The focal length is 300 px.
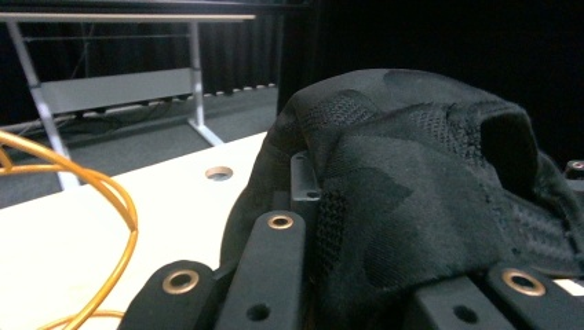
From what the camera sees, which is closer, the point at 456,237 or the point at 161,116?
the point at 456,237

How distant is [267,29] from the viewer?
2.361 metres

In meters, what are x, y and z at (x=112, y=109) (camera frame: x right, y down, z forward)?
(-1.200, -0.372, 1.993)

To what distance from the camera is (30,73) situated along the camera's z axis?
4.154 ft

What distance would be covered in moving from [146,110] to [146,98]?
476mm

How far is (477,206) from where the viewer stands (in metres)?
0.067

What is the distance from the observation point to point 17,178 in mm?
1374

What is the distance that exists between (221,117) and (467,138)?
2113mm

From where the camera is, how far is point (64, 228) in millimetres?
388

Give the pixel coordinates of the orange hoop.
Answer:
(103,200)

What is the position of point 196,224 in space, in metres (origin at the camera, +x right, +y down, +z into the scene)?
(-0.132, 0.084, 0.415)

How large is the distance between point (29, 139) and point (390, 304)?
2097 millimetres

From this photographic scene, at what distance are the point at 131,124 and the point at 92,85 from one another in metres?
0.474

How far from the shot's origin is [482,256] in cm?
6.1

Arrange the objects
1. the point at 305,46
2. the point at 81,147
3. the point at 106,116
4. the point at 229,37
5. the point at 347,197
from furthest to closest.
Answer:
the point at 229,37, the point at 106,116, the point at 81,147, the point at 305,46, the point at 347,197

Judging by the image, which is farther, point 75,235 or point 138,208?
point 138,208

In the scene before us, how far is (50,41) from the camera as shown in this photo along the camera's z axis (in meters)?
1.526

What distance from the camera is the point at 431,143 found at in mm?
76
